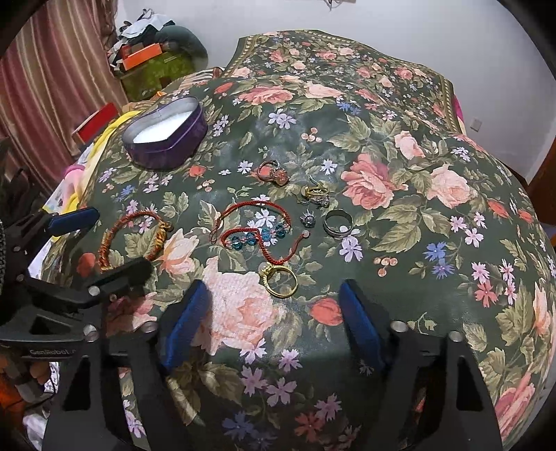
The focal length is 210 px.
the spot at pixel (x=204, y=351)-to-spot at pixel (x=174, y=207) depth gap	5.8cm
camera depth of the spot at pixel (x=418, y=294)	8.6cm
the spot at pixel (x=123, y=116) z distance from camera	37.6cm
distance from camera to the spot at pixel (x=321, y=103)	19.0cm
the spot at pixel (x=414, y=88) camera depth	42.9cm
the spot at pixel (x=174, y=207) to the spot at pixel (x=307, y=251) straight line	10.7cm
